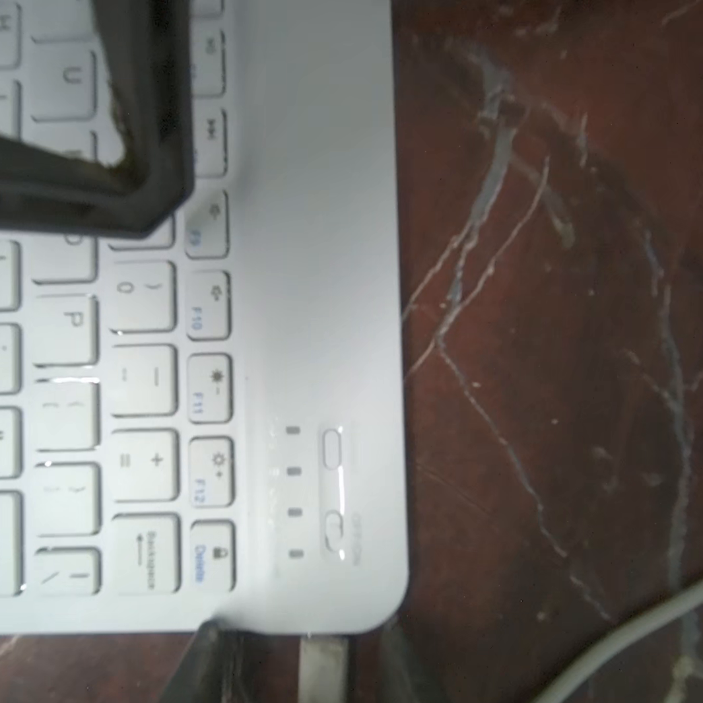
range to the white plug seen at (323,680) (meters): 0.09
